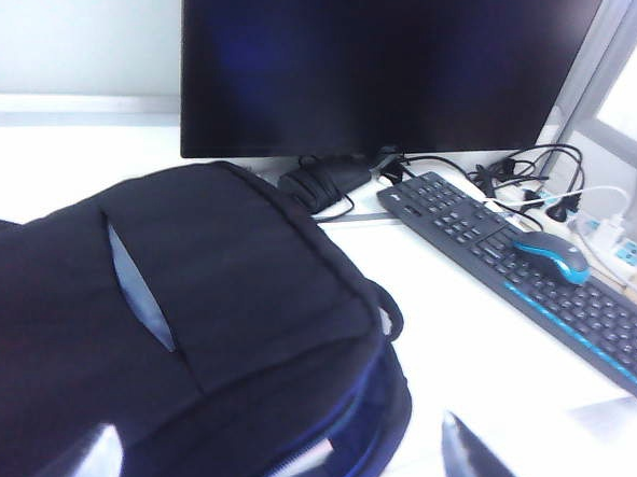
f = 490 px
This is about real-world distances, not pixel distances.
The distance from the spot at pixel (216, 40) to the spot at pixel (177, 296) is 28cm.
Seen from the camera, the spot at pixel (566, 23) lies further off than the spot at pixel (33, 347) by about 31cm.
The spot at pixel (33, 347) and the backpack at (185, 320) sit about 9cm from each other.
Depth-wise, of the spot at pixel (216, 40) and the backpack at (185, 320), the nearer is the backpack at (185, 320).
